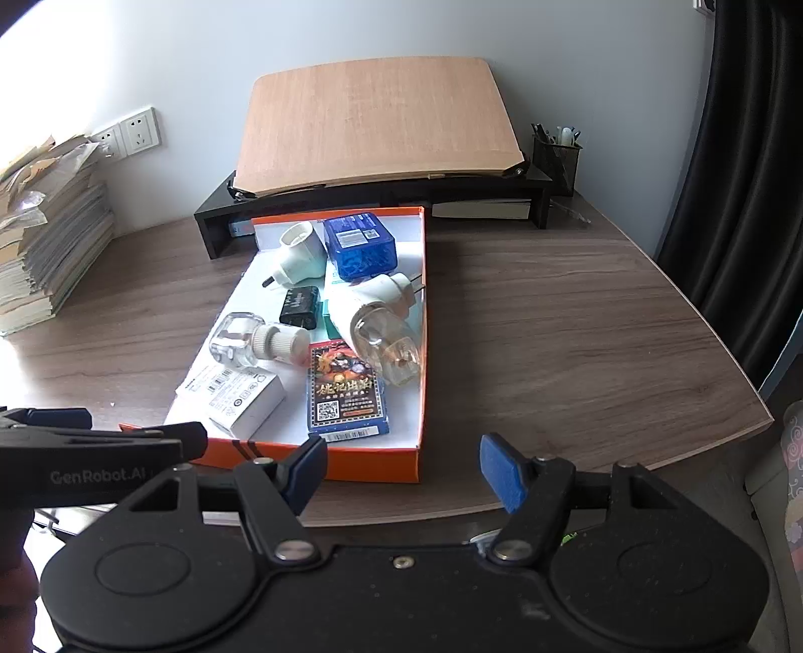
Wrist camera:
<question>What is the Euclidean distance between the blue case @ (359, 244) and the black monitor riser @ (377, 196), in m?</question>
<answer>Approx. 0.155 m</answer>
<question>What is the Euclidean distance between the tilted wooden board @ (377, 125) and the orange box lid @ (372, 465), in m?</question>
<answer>Approx. 0.449 m</answer>
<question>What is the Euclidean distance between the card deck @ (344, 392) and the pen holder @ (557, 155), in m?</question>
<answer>Approx. 0.552 m</answer>
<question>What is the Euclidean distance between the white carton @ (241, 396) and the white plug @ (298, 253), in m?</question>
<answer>Approx. 0.179 m</answer>
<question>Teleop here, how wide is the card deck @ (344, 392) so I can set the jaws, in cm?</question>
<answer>Approx. 5.4 cm</answer>
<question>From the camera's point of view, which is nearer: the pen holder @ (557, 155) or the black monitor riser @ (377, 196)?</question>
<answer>The black monitor riser</answer>
